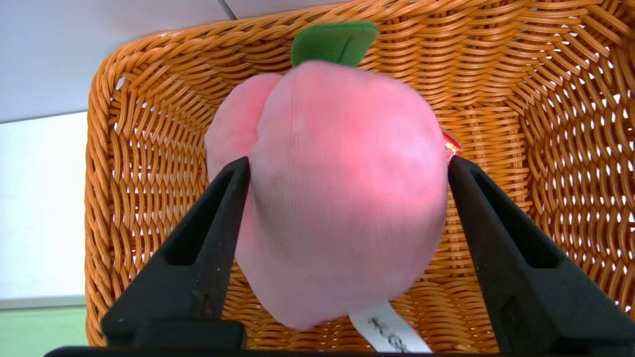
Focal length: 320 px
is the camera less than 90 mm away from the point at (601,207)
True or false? False
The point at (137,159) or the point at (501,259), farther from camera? The point at (137,159)
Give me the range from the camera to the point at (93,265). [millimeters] 171 mm
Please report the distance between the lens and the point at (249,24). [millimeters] 170 mm
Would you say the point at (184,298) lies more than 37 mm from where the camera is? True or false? True
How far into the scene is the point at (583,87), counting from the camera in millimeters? 174 mm
